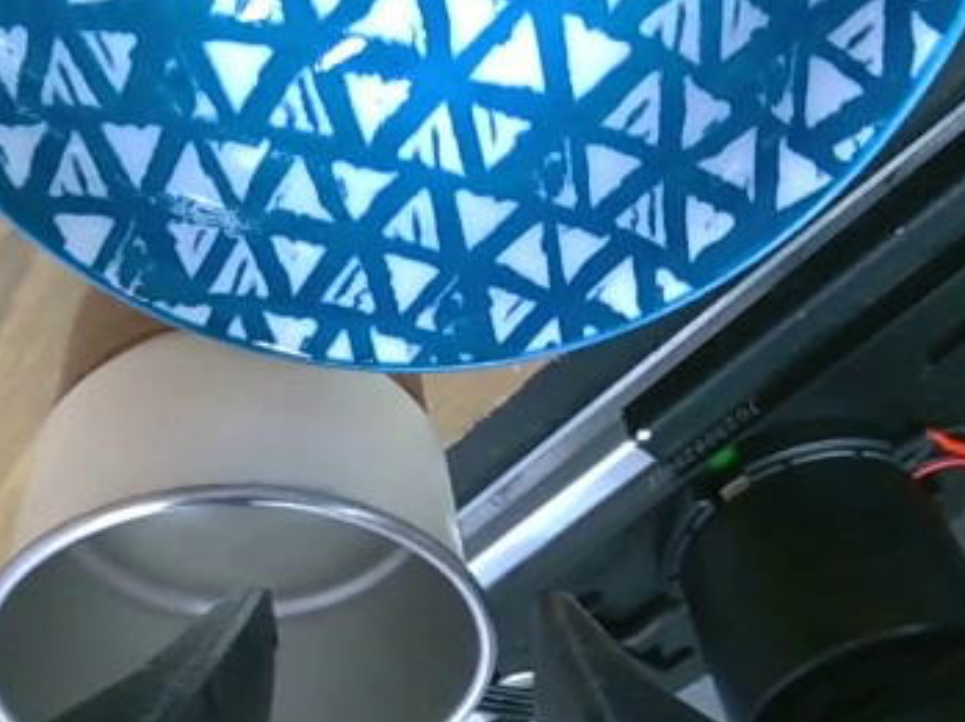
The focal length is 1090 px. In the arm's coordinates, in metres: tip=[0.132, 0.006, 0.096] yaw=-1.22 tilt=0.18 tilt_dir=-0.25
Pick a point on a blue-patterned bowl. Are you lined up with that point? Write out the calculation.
Blue-patterned bowl: pixel (358, 81)
Where the gripper would land: (368, 277)
Gap right in the picture: about -0.001 m
Gap up in the picture: about 0.053 m
Picture right, in the arm's axes = (cos(yaw), sin(yaw)) = (cos(-1.22), sin(-1.22)) = (0.344, -0.939)
Picture up, in the arm's axes = (-sin(yaw), cos(yaw)) = (0.939, 0.344)
Move = gap right * picture right + gap up * picture up = -0.001 * (0.344, -0.939) + 0.053 * (0.939, 0.344) = (0.049, 0.019) m
Target = tip + move = (0.132, 0.006) + (0.049, 0.019) = (0.181, 0.025) m
Distance to move = sqrt(0.049^2 + 0.019^2) = 0.053 m
Lined up (within 0.02 m)? 0.053 >= 0.02, so no
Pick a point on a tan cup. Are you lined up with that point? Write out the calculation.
Tan cup: pixel (203, 468)
Where the gripper would land: (368, 277)
Gap right in the picture: about -0.025 m
Gap up in the picture: about 0.020 m (as if seen from straight overhead; perspective puts the point's pixel below the landing spot)
Picture right, in the arm's axes = (cos(yaw), sin(yaw)) = (cos(-1.22), sin(-1.22)) = (0.344, -0.939)
Picture up, in the arm's axes = (-sin(yaw), cos(yaw)) = (0.939, 0.344)
Move = gap right * picture right + gap up * picture up = -0.025 * (0.344, -0.939) + 0.020 * (0.939, 0.344) = (0.010, 0.030) m
Target = tip + move = (0.132, 0.006) + (0.010, 0.030) = (0.142, 0.036) m
Distance to move = sqrt(0.010^2 + 0.030^2) = 0.032 m
Lined up (within 0.02 m)? 0.032 >= 0.02, so no
